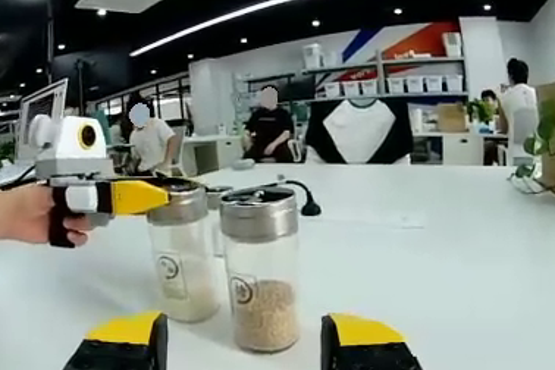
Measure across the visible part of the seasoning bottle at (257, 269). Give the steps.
Actual span ≈ 4.8 cm
Edges: (227, 269), (296, 269)
Span in the image = 296 - 227 = 69 px
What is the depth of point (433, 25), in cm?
396.4
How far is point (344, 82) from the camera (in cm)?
491.7
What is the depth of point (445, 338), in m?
0.18
